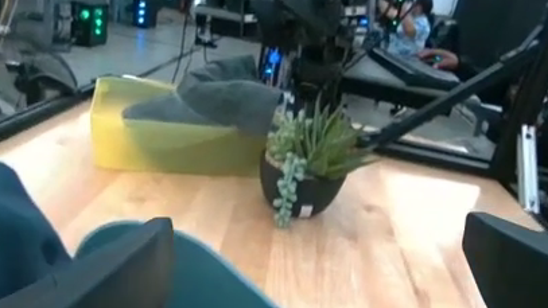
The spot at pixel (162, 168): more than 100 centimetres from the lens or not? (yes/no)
no

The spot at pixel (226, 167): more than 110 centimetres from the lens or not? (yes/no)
no

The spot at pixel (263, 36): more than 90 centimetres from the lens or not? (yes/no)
no

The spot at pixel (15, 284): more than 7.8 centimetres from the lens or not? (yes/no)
yes

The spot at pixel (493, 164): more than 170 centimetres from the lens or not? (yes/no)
no

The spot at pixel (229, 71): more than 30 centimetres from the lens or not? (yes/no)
yes

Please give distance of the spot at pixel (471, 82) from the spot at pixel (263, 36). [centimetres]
around 38.1 centimetres

